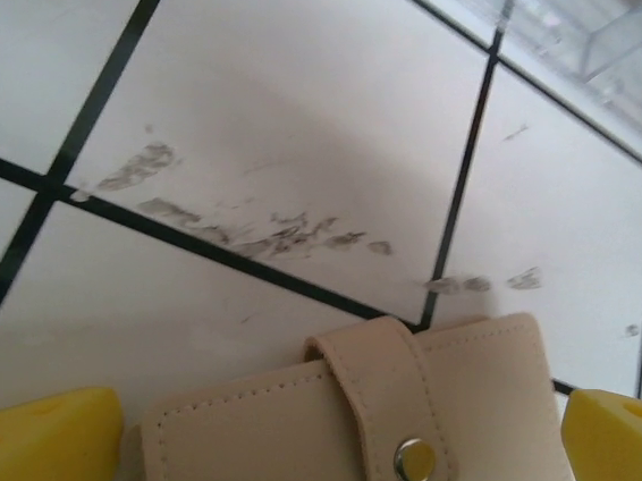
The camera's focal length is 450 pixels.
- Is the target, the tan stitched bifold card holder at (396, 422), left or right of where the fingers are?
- Right
